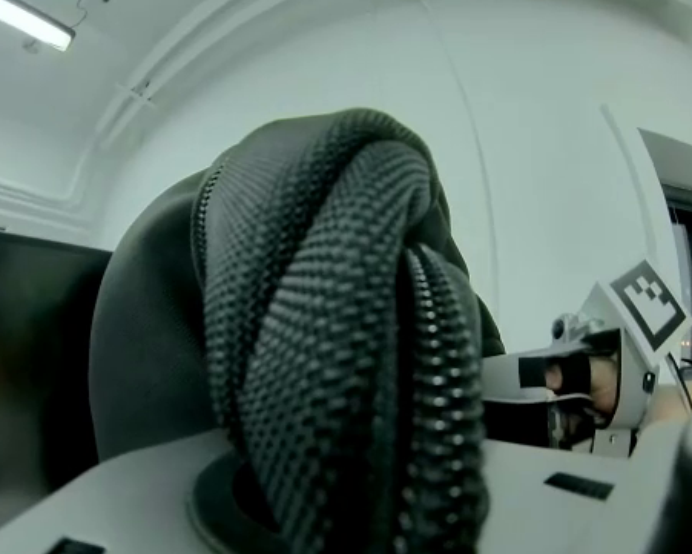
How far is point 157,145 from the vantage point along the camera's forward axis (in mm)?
1426

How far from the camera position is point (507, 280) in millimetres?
532

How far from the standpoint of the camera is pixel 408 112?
712 mm

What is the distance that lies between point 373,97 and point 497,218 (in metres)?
0.635

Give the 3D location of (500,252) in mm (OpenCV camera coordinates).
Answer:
(400, -68, 549)

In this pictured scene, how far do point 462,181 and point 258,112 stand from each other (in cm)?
101.0

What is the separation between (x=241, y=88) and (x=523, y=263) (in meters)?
1.652

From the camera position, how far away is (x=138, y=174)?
1459mm

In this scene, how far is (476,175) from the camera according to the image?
0.604m

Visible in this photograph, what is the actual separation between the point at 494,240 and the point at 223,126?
140.4cm

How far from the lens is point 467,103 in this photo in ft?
2.131

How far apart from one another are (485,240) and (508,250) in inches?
2.58

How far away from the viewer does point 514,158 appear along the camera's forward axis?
22.51 inches

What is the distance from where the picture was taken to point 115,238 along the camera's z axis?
4.622 ft

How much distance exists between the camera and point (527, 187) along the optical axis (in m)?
0.549

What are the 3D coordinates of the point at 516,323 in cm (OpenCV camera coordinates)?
(42.5, 10.6, 50.5)

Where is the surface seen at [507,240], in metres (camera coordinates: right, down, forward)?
(0.421, -0.101, 0.549)

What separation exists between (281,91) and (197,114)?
79.5 centimetres
